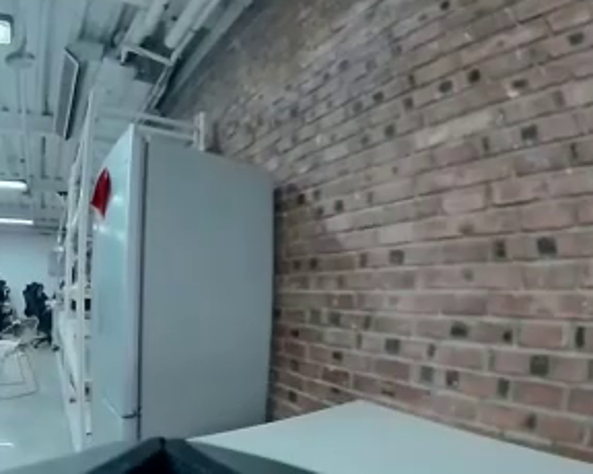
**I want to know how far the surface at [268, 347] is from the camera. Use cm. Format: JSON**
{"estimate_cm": 109}

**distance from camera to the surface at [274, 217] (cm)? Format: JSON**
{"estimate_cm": 128}

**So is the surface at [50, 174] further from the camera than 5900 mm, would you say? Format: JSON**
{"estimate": false}

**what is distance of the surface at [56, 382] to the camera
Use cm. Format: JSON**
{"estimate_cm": 227}

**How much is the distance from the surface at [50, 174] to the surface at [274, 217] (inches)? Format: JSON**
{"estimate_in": 171}

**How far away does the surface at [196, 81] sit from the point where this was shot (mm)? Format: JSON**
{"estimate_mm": 1983}

